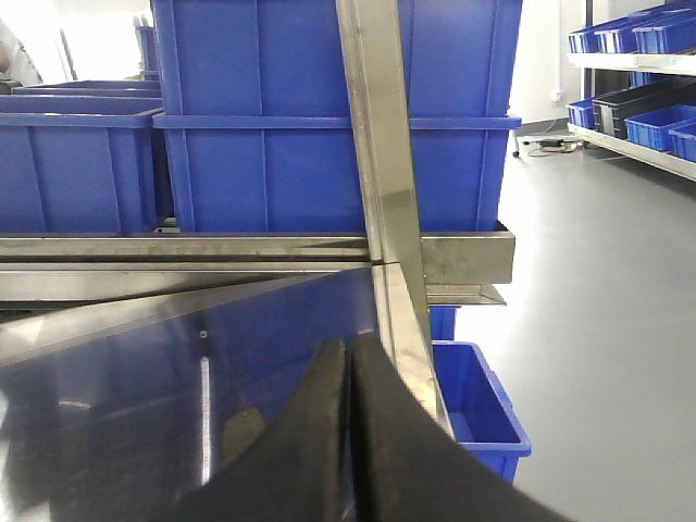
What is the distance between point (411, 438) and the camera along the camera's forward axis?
3.06 inches

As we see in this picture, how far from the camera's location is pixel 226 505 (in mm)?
64

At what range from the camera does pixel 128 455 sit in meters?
0.377

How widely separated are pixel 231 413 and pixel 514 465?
696 mm

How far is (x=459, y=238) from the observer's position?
70.0cm

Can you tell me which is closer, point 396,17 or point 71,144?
point 396,17

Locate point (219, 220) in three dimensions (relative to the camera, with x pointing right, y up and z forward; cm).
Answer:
(-17.3, 3.3, 73.9)

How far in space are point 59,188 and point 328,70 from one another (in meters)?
0.387

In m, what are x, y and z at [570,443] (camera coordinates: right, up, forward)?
(0.566, -0.502, 1.371)

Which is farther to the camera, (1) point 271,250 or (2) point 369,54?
(1) point 271,250

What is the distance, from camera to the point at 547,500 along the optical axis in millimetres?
1221

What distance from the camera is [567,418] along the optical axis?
1.456 m

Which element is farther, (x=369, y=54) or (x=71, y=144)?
(x=71, y=144)

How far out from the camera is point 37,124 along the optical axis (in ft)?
2.222

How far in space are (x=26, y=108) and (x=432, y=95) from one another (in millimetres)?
612

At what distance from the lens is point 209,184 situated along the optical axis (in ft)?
2.369

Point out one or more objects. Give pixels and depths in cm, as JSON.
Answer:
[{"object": "small blue bin", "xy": [479, 402], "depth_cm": 116.8}]

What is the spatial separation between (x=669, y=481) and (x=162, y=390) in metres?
1.250
